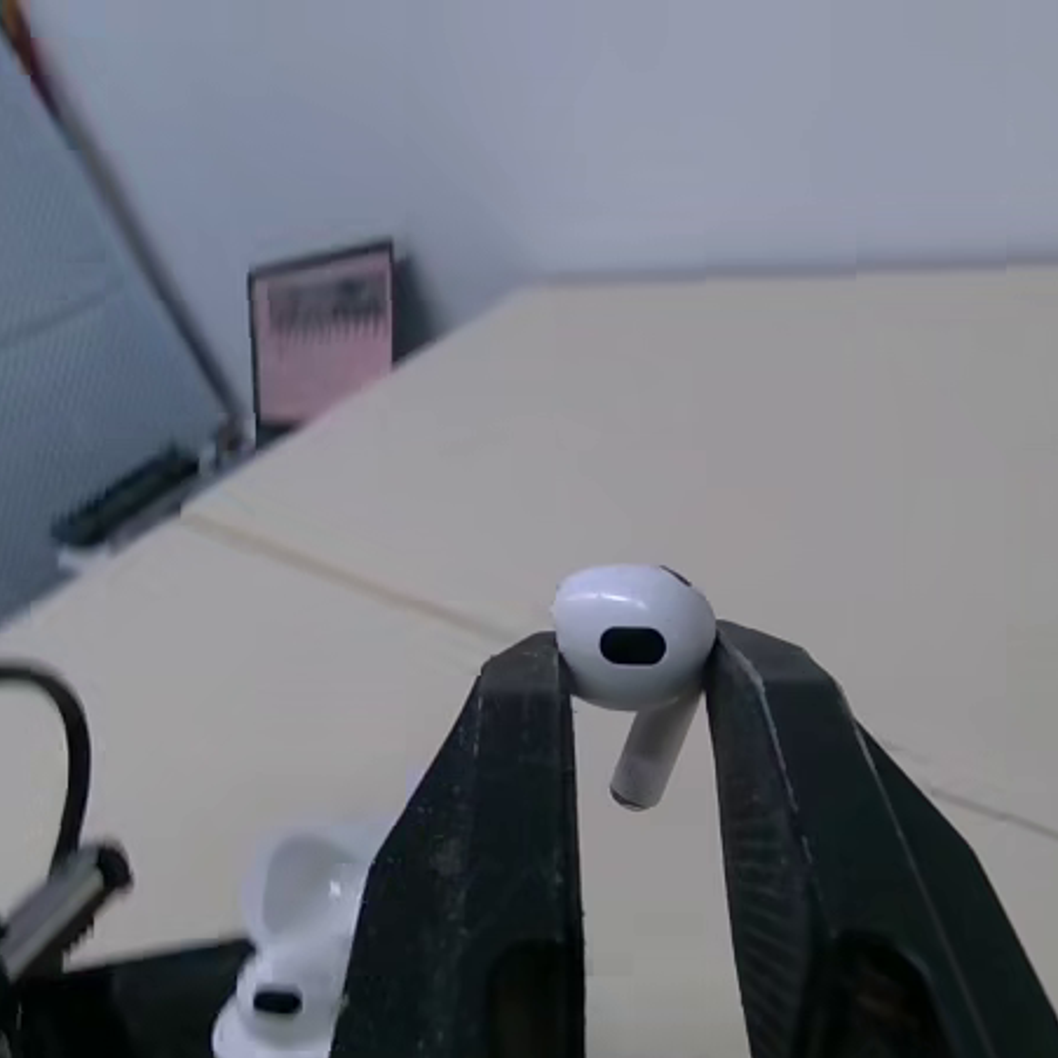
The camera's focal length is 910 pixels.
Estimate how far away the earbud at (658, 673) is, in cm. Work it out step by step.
True size ≈ 1.3 cm
Opposite edges: (590, 699), (706, 656)
Size in the image = sqrt((706 - 590)^2 + (699 - 656)^2) = 124 px
Distance = focal length * true size / size in the image = 910 * 1.3 / 124 = 9.5 cm
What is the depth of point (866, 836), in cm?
6.5
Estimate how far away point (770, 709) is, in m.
0.076
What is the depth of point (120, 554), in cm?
69.9
